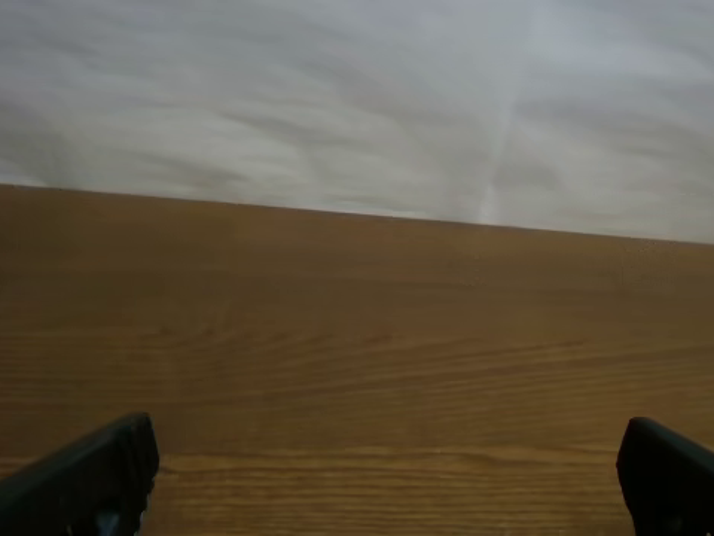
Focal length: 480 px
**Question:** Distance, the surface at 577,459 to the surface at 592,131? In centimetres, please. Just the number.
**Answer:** 46.3

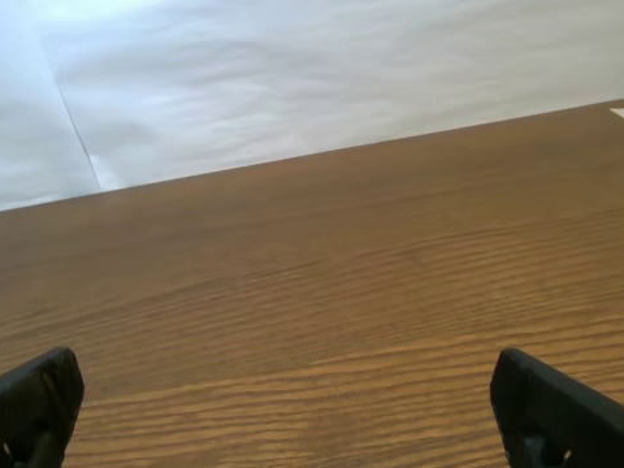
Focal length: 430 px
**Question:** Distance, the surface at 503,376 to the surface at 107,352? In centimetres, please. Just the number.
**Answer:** 33.8

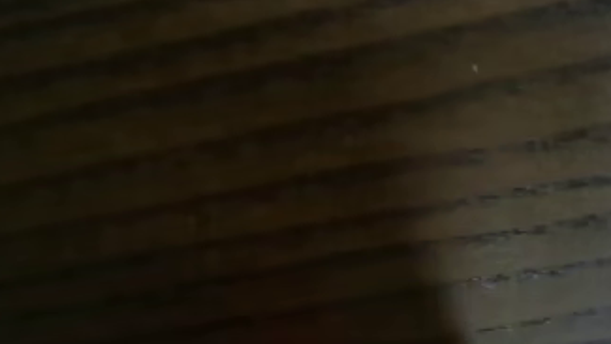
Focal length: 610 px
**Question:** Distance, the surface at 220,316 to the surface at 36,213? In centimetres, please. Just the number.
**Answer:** 3.5

